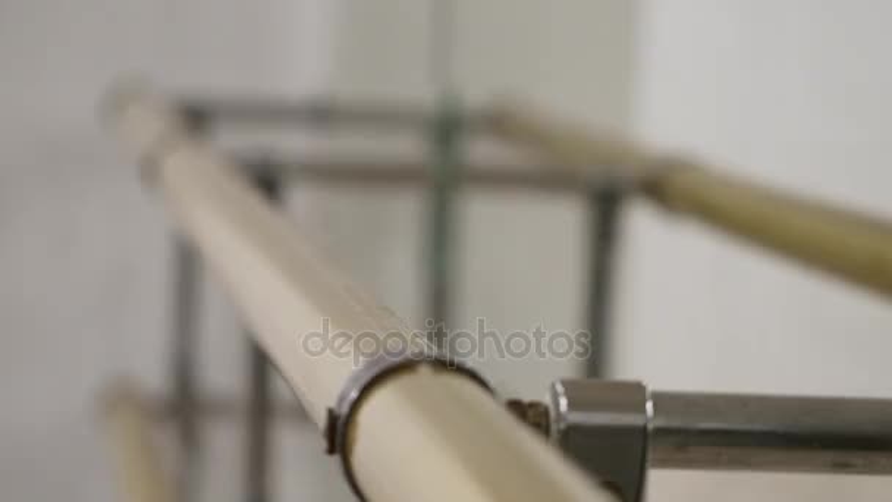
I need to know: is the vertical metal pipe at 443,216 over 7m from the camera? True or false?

False.

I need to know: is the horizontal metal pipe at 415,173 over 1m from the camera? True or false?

True.

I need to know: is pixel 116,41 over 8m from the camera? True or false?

False.

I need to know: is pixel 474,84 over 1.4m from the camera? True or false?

True.

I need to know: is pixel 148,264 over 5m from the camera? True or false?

False.

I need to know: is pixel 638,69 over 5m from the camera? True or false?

False.

